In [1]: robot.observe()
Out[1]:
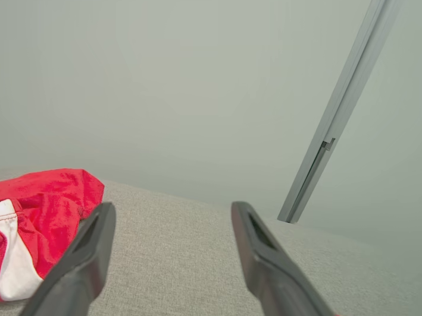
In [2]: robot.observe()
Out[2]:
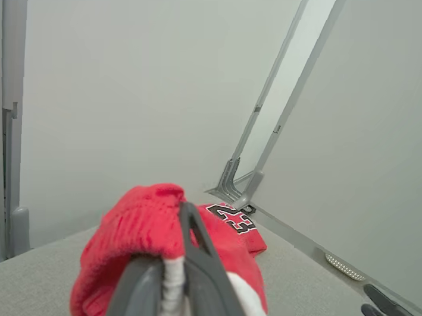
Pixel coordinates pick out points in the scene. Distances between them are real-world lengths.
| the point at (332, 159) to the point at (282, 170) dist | 16 cm |
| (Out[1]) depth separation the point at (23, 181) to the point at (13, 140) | 44 cm |
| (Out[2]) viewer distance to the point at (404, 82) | 81 cm |
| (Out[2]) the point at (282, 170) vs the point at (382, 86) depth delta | 17 cm |
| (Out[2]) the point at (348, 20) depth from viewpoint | 87 cm |
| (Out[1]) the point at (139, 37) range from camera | 70 cm |
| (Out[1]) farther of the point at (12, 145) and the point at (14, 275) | the point at (12, 145) |
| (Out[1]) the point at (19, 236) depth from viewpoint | 24 cm |
